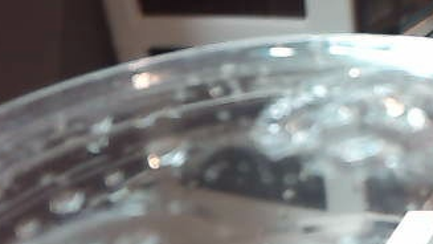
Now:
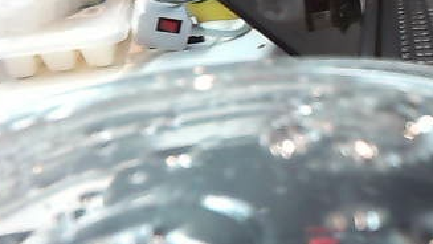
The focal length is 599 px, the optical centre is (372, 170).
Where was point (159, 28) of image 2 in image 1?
out of view
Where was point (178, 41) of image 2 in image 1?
out of view
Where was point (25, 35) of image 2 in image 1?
out of view
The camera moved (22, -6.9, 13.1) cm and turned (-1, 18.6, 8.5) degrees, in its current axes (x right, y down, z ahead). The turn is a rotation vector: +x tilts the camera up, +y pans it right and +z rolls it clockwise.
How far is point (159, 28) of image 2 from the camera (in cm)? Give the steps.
In image 1: out of view, so can't triangulate
Depth by eye ~ 53.2 cm
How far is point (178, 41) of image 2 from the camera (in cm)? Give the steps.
In image 1: out of view, so can't triangulate
Depth by eye ~ 54.5 cm
